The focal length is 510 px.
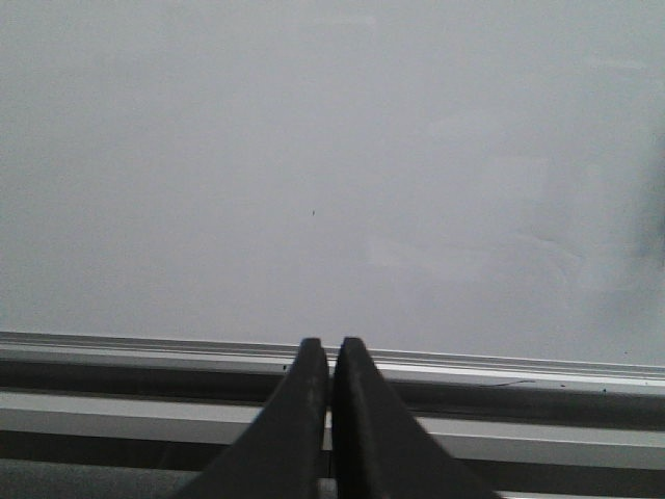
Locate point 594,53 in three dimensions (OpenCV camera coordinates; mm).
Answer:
(123, -82, 243)

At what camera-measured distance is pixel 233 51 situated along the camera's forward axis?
245mm

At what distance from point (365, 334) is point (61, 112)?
0.656 ft

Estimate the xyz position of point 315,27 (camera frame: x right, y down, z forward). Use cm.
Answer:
(-0.8, -9.4, 24.0)

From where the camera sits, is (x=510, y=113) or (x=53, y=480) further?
(x=53, y=480)

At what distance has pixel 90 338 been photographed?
12.11 inches

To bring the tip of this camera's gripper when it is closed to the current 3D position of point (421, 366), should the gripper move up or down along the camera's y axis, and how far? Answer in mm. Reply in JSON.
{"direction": "down", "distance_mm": 49}

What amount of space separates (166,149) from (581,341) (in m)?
0.26

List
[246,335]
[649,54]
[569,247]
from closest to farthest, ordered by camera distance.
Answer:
[649,54], [569,247], [246,335]

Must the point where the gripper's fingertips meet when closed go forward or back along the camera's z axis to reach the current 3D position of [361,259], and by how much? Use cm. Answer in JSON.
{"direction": "forward", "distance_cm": 16.7}

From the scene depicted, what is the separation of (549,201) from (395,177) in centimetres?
8.1

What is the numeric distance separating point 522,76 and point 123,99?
19.4 cm

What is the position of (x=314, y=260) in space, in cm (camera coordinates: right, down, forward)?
(-1.0, 1.7, 28.4)

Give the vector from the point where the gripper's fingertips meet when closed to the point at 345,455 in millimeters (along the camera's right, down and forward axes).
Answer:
(2, 4, -33)

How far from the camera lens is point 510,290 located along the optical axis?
0.29 m

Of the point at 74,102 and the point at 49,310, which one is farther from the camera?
the point at 49,310

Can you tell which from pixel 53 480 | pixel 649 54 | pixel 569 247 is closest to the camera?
pixel 649 54

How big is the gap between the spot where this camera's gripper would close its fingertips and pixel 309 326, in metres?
0.19

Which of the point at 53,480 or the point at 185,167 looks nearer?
the point at 185,167

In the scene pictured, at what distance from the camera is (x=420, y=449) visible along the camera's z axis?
0.07 m

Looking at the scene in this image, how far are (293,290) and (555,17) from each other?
19.0 centimetres

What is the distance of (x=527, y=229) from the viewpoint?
0.902ft

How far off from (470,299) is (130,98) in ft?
0.69

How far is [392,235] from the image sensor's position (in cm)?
27.8

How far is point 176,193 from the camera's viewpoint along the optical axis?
10.70 inches

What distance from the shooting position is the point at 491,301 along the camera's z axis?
0.956 feet

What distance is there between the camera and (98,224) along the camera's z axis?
279 millimetres
